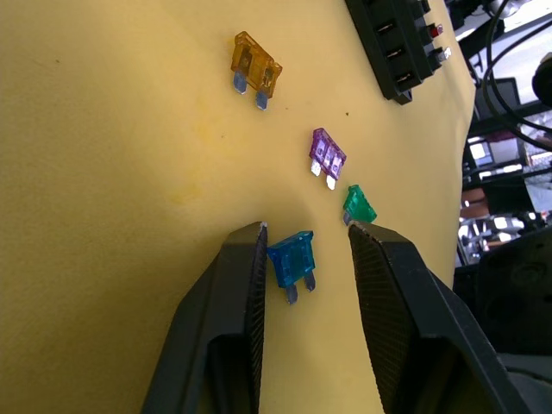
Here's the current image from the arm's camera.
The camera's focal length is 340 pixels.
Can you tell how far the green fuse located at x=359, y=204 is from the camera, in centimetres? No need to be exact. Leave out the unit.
15
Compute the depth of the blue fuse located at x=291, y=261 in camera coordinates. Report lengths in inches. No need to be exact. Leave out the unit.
4
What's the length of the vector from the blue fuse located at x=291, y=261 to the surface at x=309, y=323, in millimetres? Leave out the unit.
25
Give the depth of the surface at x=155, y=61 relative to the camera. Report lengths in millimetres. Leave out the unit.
85
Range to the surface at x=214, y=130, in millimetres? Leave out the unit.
95
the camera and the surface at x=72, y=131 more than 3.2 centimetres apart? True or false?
true
